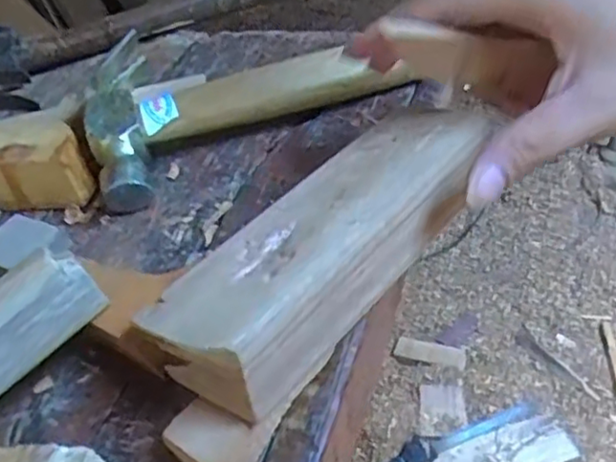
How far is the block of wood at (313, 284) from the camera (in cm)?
27.4
